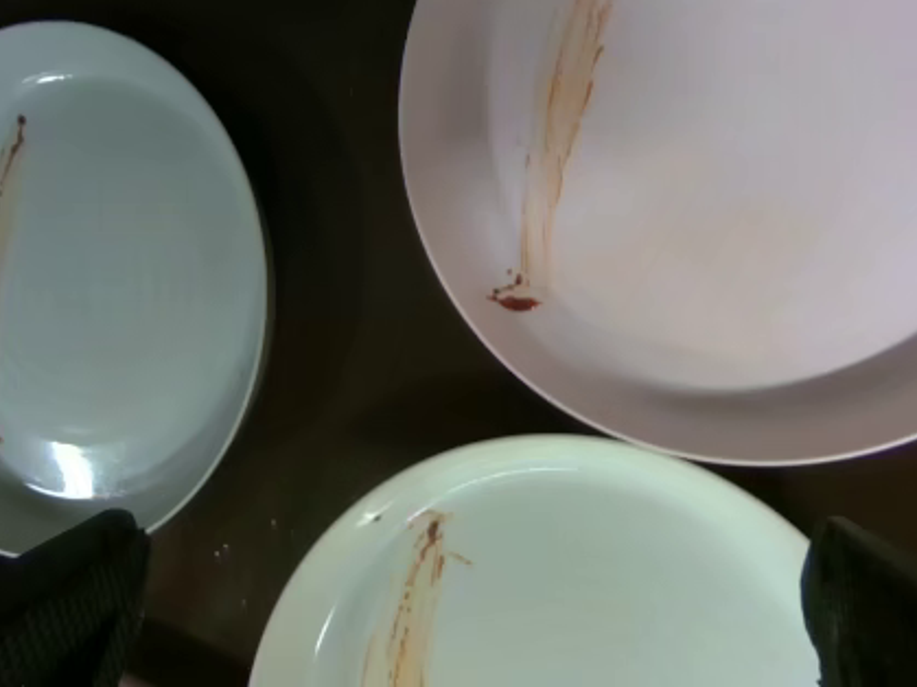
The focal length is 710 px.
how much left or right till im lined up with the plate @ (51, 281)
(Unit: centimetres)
16.2 cm left
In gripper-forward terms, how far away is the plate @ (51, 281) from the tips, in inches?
6.9 in
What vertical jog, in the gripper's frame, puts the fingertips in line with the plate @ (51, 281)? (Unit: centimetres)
3.8 cm down
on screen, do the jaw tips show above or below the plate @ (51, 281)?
below
